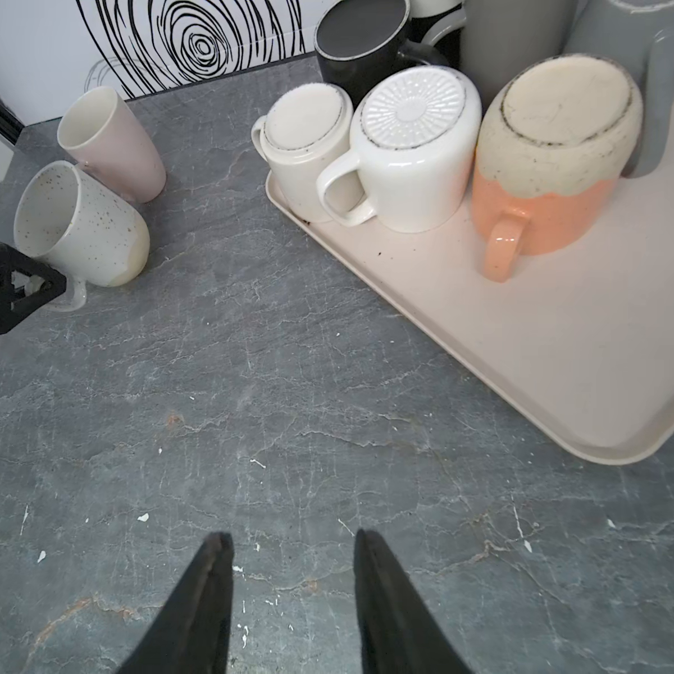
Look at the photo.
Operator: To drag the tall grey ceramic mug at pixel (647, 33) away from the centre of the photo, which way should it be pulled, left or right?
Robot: right
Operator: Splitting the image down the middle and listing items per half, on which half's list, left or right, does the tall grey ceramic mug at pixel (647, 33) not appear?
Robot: left
